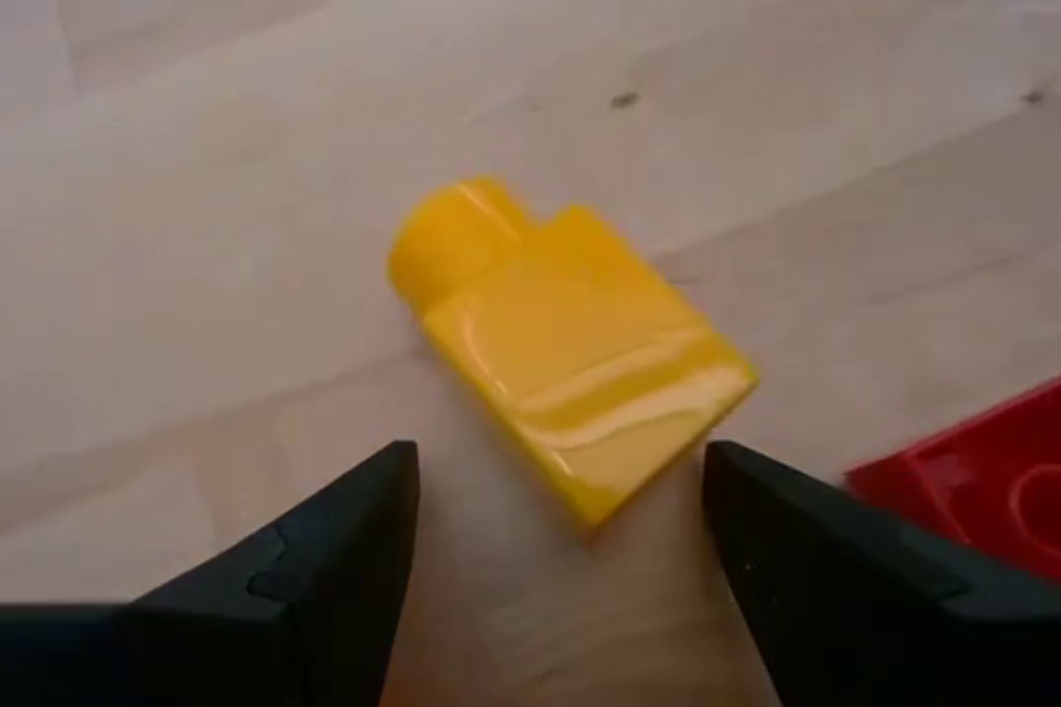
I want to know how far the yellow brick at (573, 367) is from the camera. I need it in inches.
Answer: Around 3.4 in
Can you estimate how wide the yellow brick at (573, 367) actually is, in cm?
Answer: Around 3.0 cm
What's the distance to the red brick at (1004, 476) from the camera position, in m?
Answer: Around 0.093 m
